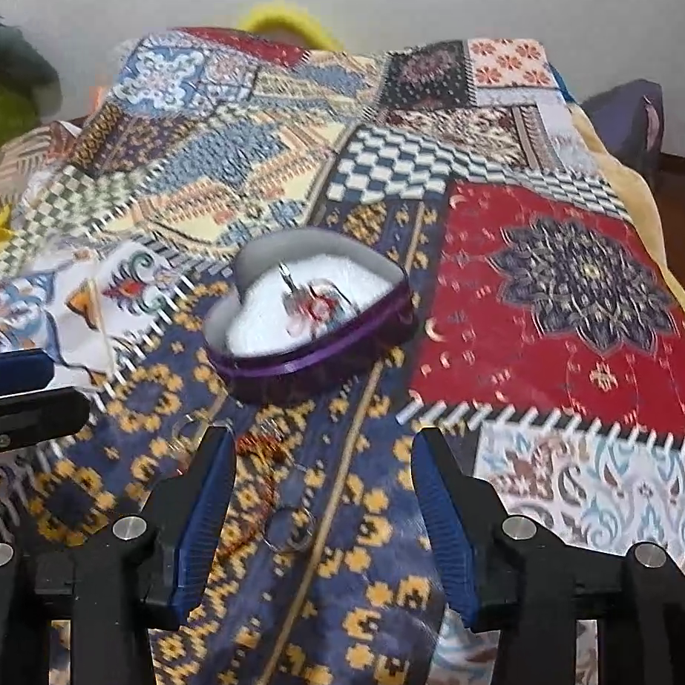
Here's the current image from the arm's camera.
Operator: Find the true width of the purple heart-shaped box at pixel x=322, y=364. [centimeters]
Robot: 9.9 cm or so.
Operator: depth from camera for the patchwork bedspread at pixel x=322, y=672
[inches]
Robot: Approximately 4.8 in.
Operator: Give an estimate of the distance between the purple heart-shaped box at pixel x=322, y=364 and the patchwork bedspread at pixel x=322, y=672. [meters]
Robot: ~0.128 m
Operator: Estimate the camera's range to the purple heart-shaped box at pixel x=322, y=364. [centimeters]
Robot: Looks like 20.2 cm.
